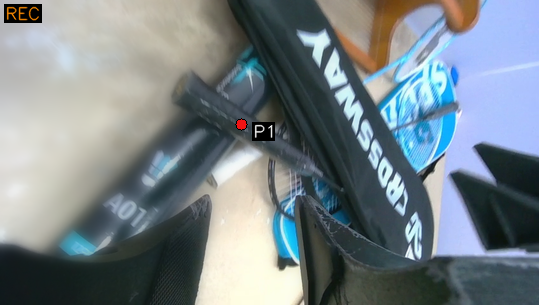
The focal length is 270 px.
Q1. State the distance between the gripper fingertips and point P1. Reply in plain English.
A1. Distance from the claw tips to point P1 is estimated at 11.4 cm.

